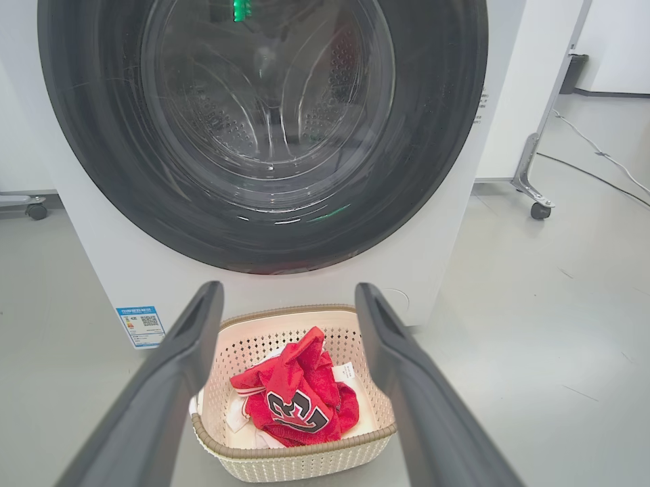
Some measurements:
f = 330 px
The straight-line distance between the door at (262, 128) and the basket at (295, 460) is 41.3 cm.
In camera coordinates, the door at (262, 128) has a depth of 44.3 cm.
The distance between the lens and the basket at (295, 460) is 36.2 cm.
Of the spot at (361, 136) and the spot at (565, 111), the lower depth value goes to the spot at (361, 136).
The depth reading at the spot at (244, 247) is 44.7 cm.
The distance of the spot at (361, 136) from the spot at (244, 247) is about 21.5 cm.
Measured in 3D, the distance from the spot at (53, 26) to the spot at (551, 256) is 112.7 cm.
